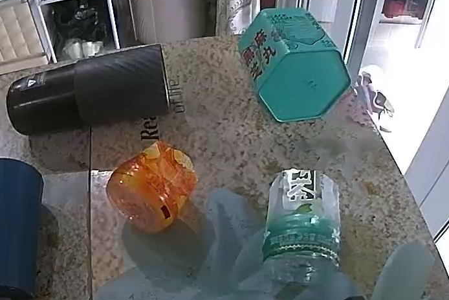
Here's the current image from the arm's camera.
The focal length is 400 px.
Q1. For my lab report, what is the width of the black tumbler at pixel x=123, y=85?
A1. 7.2 cm

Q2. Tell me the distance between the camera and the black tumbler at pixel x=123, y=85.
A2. 39.1 cm

